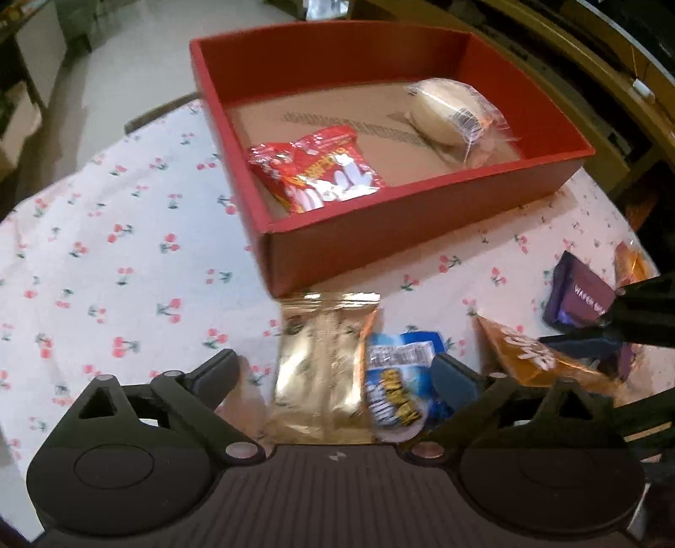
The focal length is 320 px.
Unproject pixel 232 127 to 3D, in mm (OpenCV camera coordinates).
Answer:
(-81, -121, 211)

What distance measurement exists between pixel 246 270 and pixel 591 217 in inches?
13.31

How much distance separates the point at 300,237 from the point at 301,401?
0.242 ft

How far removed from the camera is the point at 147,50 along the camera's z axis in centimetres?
74.1

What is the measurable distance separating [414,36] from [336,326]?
0.275 meters

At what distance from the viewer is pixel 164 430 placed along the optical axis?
5.9 centimetres

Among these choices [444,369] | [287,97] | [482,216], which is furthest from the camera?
[287,97]

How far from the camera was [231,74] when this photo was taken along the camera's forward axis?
19.6 centimetres

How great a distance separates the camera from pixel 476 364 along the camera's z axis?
171 millimetres

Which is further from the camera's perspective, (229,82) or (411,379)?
(229,82)

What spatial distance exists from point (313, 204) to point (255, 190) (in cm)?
6.1

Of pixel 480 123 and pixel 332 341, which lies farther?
pixel 480 123

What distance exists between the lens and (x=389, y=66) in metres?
0.250

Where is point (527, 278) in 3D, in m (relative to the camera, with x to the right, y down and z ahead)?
(0.139, -0.005, 0.202)

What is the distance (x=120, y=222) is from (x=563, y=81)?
54.8 centimetres

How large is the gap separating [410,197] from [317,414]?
0.103 meters

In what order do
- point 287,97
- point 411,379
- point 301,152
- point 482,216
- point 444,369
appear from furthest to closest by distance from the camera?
point 287,97, point 482,216, point 301,152, point 411,379, point 444,369

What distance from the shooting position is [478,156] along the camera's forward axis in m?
0.207

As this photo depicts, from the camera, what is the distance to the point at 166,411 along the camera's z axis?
7.5cm

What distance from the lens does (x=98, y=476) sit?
0.040 metres

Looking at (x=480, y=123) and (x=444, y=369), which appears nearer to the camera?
(x=444, y=369)

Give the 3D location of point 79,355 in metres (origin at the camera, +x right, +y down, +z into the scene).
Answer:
(-0.150, 0.041, 0.134)

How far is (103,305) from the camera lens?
0.149 metres
